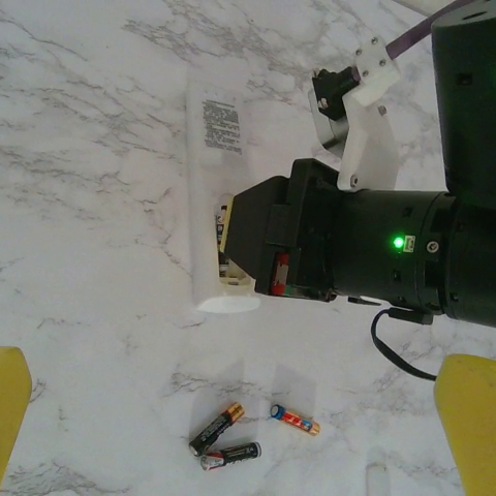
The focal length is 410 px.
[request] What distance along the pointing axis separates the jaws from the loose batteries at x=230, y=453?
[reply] Roughly 0.094 m ahead of the tips.
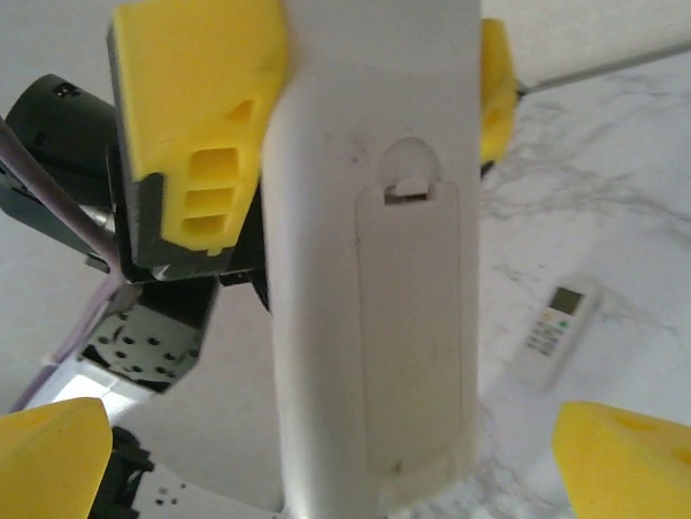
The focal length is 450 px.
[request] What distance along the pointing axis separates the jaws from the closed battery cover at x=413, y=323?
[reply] Roughly 0.009 m ahead of the tips.
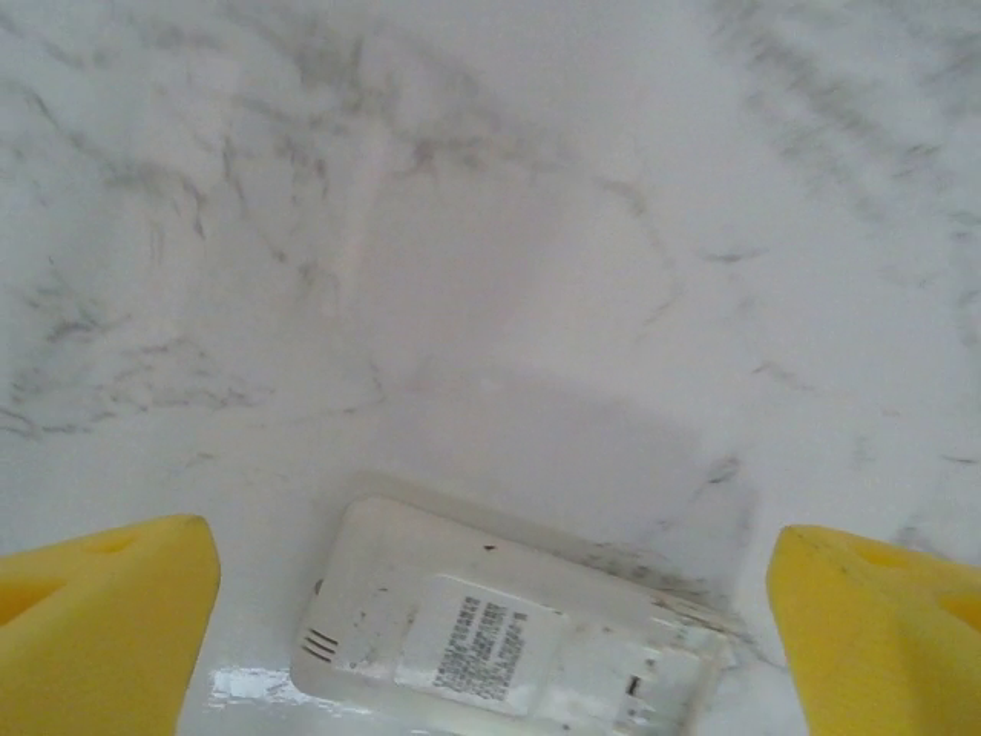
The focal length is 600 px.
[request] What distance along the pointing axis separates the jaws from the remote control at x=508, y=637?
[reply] Roughly 0.038 m ahead of the tips.
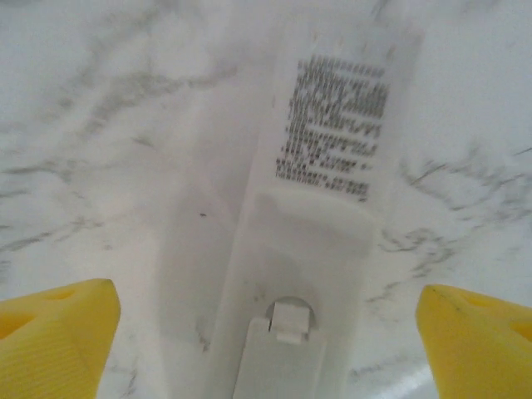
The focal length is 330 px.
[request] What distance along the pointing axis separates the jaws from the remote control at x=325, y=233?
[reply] Roughly 0.019 m ahead of the tips.
